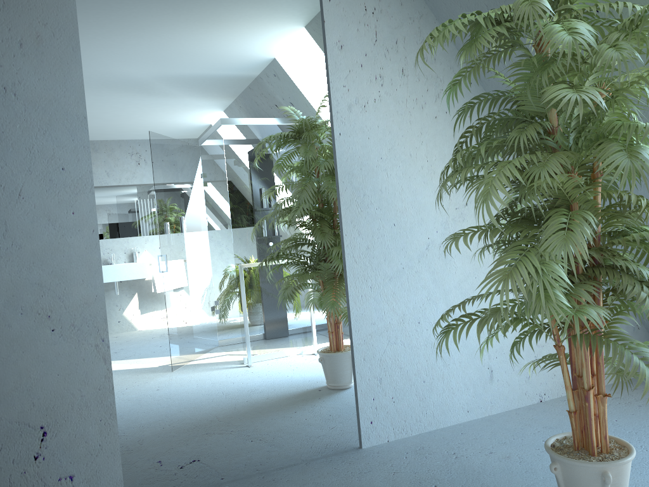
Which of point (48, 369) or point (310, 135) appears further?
point (310, 135)

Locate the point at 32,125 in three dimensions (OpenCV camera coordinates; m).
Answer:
(-1.15, -0.46, 2.21)

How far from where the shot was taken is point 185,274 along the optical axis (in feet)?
8.04

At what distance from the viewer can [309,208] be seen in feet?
8.80

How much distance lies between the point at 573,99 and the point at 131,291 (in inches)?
71.2

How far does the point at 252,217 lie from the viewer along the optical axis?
8.44 ft

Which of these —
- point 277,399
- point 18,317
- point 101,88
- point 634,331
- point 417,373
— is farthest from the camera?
point 634,331

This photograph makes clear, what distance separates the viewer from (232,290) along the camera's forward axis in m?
2.53

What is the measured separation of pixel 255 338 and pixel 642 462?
1723 mm

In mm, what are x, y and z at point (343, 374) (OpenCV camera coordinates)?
(91, 637, 2736)

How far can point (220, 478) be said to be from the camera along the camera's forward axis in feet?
8.19

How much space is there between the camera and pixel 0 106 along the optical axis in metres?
2.17

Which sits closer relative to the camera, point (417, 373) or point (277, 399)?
point (277, 399)

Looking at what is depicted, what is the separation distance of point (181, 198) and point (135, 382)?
806 millimetres

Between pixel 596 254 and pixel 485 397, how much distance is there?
4.82 ft

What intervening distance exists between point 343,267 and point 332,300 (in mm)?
170

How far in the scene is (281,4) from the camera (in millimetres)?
2641

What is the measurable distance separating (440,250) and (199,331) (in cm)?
130

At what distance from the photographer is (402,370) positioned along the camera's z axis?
2.85 m

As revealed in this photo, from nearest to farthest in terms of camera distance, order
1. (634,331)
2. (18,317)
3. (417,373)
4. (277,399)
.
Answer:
(18,317)
(277,399)
(417,373)
(634,331)

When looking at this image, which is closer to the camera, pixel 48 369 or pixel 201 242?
pixel 48 369

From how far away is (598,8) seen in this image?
1747 millimetres

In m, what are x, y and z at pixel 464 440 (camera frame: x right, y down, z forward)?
(0.68, 0.96, 2.74)
